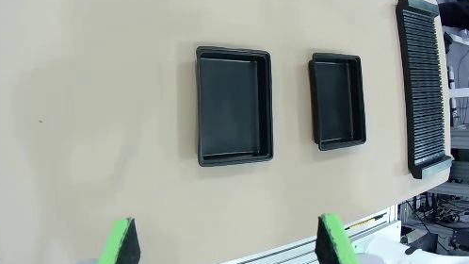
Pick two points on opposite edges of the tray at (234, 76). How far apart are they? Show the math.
True size: about 18.8 cm
Opposite edges: (234, 49), (235, 163)
Size in pixels = sqrt((235 - 234)^2 + (163 - 49)^2) = 114 px
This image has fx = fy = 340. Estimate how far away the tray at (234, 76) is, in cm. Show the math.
Depth = focal length * true size / size in pixels = 340 * 18.8 / 114 = 56.1 cm
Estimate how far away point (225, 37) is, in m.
0.578
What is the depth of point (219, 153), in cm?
57.3
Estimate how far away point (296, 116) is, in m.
0.644
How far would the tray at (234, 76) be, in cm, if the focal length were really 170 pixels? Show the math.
Depth = focal length * true size / size in pixels = 170 * 18.8 / 114 = 28.0 cm
